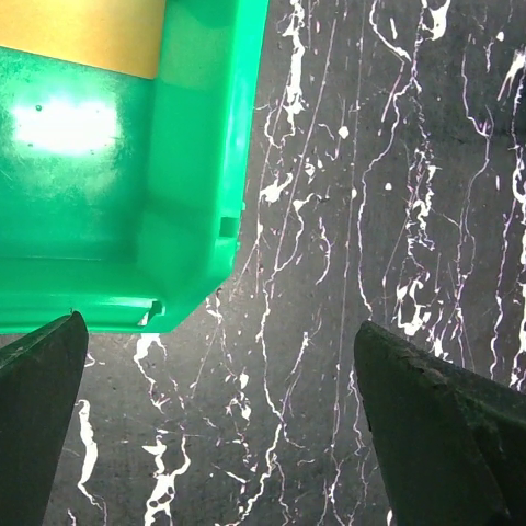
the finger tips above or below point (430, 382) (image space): Above.
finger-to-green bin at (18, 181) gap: 11.1 cm.
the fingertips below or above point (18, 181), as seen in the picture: Below.
